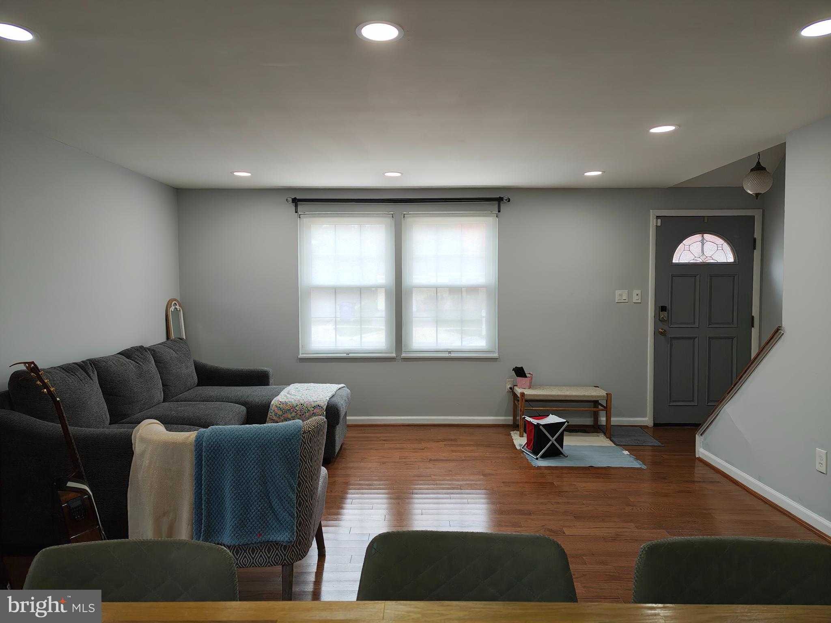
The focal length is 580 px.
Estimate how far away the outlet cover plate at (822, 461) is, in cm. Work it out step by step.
Edge pixels: (821, 449), (821, 473)
Physical size ≈ 12.9 cm
Size in the image = 473 − 449 = 24 px
Distance from the camera = focal length × physical size / size in the image = 580 × 12.9 / 24 = 311.8 cm
